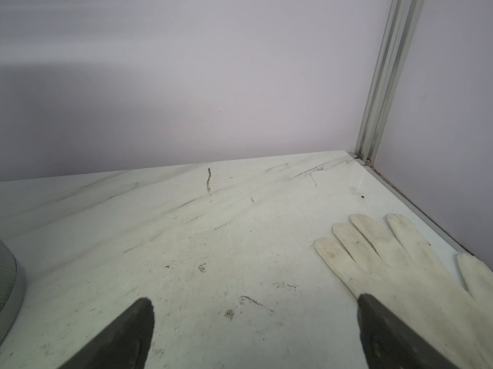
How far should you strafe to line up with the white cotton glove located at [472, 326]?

18.1 cm to the right.

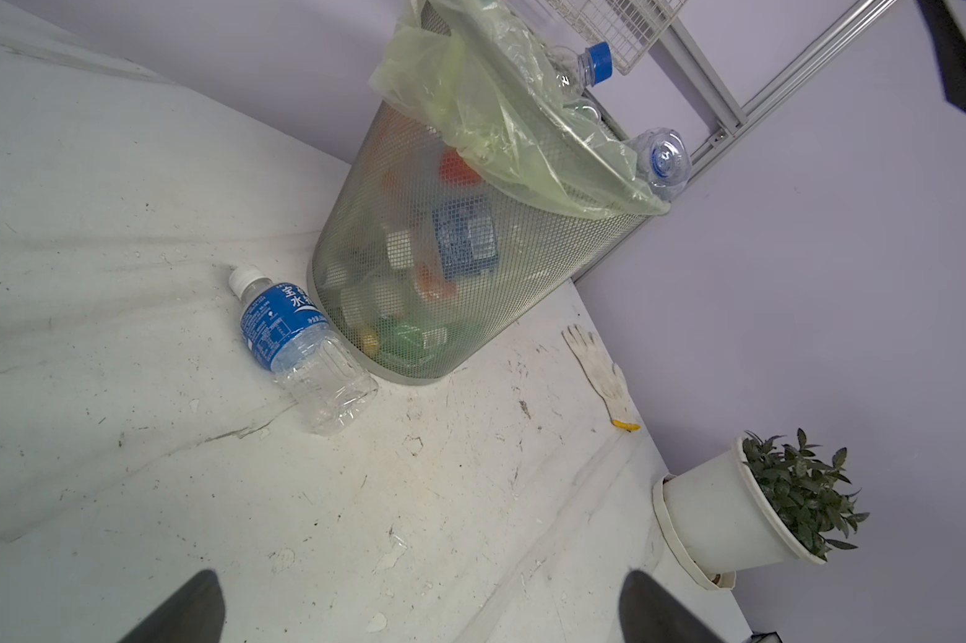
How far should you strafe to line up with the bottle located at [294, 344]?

10.3 cm to the left.

